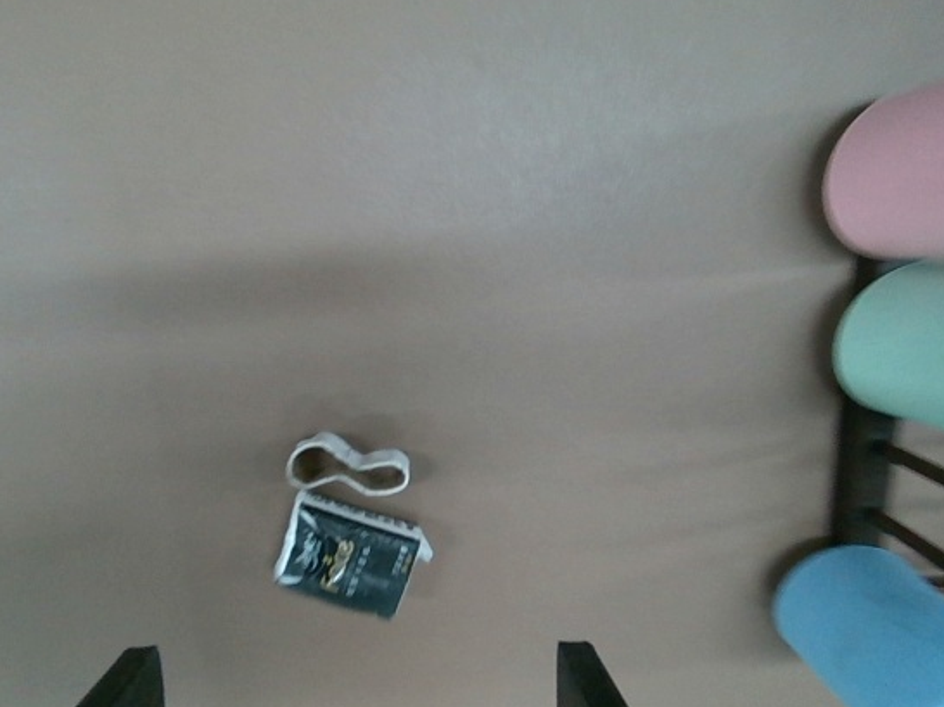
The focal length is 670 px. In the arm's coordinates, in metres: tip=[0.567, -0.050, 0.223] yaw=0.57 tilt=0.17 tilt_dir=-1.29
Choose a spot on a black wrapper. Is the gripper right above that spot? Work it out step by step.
Black wrapper: pixel (346, 562)
Where the gripper would land: (400, 409)
Error right in the picture ≈ -0.030 m
Error up in the picture ≈ -0.082 m
Picture right, in the arm's axes = (cos(yaw), sin(yaw)) = (cos(0.57), sin(0.57)) = (0.842, 0.540)
Picture up, in the arm's axes = (-sin(yaw), cos(yaw)) = (-0.540, 0.842)
Move = error right · picture right + error up · picture up = -0.030 · (0.842, 0.540) + (-0.082) · (-0.540, 0.842) = (0.019, -0.085) m
New position = tip + move = (0.567, -0.050) + (0.019, -0.085) = (0.586, -0.135) m
Length of the move = √(0.019² + (-0.085)²) = 0.087 m
Lined up (within 0.02 m)? 0.087 ≥ 0.02, so no
